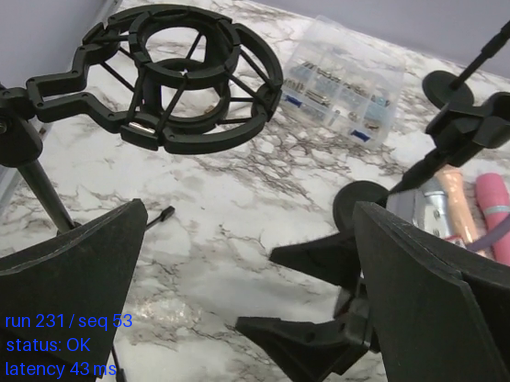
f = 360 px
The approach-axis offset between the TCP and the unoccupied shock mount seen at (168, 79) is 0.048 meters.
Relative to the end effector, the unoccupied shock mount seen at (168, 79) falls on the left.
